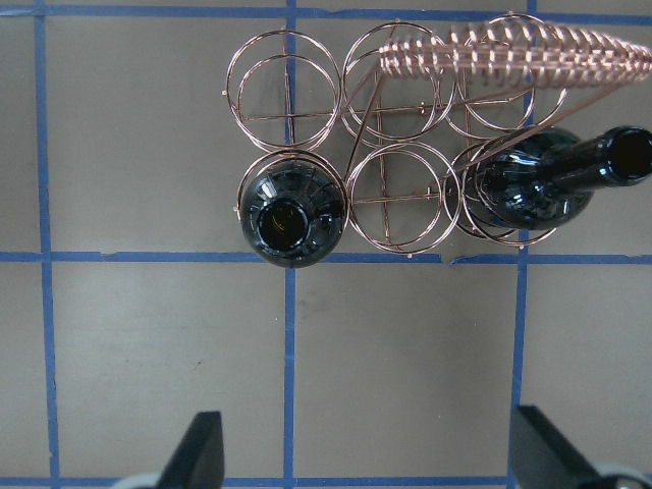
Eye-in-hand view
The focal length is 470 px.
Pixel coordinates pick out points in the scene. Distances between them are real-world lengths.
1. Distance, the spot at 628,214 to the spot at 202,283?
Approximately 440 mm
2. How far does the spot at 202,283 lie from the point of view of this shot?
Approximately 477 mm
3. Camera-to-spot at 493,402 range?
Approximately 494 mm
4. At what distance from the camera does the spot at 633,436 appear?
Approximately 501 mm
